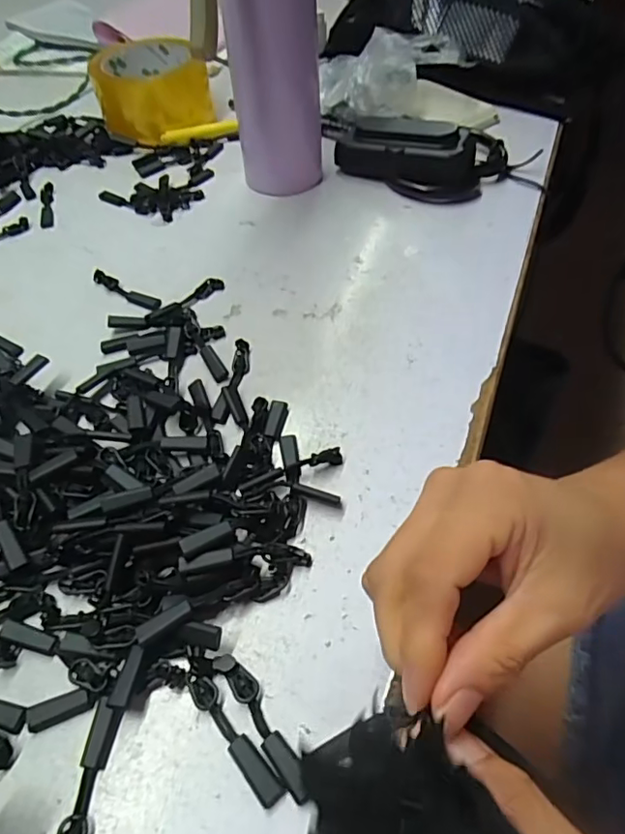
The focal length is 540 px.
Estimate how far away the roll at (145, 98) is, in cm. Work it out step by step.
Edges: (94, 92), (211, 92)
Physical size ≈ 10.8 cm
Apparent size = 211 - 94 = 117 px
Depth = focal length × physical size / apparent size = 540 × 10.8 / 117 = 49.8 cm
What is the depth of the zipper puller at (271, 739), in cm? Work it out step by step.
Edges: (219, 655), (306, 800)
Physical size ≈ 6.4 cm
Apparent size = √((306 - 219)² + (800 - 655)²) = 169 px
Depth = focal length × physical size / apparent size = 540 × 6.4 / 169 = 20.4 cm
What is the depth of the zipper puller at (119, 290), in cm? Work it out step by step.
Edges: (93, 275), (159, 308)
Physical size ≈ 5.0 cm
Apparent size = √((159 - 93)² + (308 - 275)²) = 74 px
Depth = focal length × physical size / apparent size = 540 × 5.0 / 74 = 36.5 cm
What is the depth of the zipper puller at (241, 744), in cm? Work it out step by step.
Edges: (191, 675), (277, 803)
Physical size ≈ 5.8 cm
Apparent size = √((277 - 191)² + (803 - 675)²) = 154 px
Depth = focal length × physical size / apparent size = 540 × 5.8 / 154 = 20.3 cm
